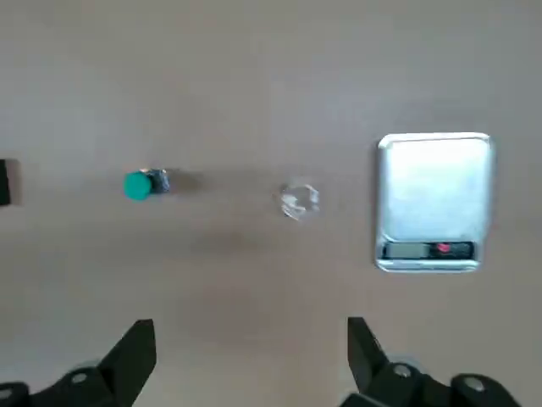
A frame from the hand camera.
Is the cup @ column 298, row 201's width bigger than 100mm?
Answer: No
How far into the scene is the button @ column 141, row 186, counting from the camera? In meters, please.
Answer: 0.436m
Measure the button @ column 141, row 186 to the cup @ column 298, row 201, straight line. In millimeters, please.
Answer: 225mm
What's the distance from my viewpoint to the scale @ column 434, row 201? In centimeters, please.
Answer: 45.9cm
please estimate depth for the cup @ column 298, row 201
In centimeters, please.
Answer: 50.2cm
